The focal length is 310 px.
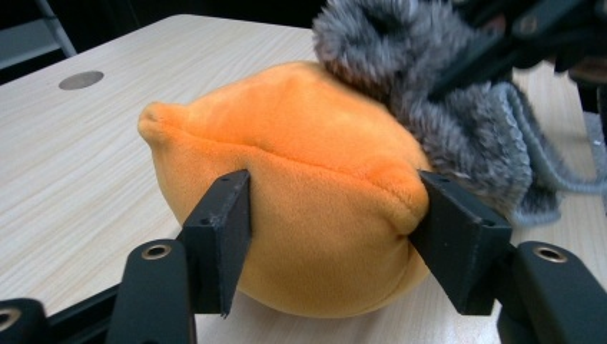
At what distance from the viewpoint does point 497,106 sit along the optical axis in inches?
4.13

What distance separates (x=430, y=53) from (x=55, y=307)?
22.3 cm

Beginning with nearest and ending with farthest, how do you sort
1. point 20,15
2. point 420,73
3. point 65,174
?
point 420,73 < point 65,174 < point 20,15

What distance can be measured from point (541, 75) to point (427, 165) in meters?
0.318

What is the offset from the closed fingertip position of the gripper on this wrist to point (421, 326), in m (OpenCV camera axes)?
(0.049, 0.069, 0.039)

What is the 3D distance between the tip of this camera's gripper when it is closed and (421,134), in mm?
40

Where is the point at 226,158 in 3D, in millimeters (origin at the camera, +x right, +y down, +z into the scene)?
(-24, -4, 97)

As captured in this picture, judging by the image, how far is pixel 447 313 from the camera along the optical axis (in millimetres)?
157

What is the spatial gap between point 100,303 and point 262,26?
19.55 inches

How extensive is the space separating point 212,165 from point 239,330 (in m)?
0.100

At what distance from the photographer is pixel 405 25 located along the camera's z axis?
10.8 cm

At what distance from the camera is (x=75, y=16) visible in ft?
5.400

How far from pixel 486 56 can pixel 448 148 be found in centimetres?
3.7

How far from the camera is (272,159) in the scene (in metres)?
0.091

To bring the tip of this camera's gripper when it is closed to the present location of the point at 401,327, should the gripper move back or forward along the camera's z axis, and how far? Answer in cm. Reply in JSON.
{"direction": "forward", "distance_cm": 3.9}

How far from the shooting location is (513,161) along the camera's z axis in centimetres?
10.6

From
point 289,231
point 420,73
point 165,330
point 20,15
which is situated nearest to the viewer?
point 165,330

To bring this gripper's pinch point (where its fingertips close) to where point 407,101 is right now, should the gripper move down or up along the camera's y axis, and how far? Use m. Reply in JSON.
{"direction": "up", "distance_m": 0.033}

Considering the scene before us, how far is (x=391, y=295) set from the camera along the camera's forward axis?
0.330 feet

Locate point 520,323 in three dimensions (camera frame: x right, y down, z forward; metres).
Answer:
(0.045, 0.031, 0.063)

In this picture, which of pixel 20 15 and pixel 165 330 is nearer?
pixel 165 330

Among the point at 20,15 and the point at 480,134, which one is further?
the point at 20,15

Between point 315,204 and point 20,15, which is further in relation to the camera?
point 20,15

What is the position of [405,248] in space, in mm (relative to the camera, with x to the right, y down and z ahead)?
(31, 23, 95)

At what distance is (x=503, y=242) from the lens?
69 millimetres

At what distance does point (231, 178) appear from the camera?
90 mm

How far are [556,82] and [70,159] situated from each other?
47.3 cm
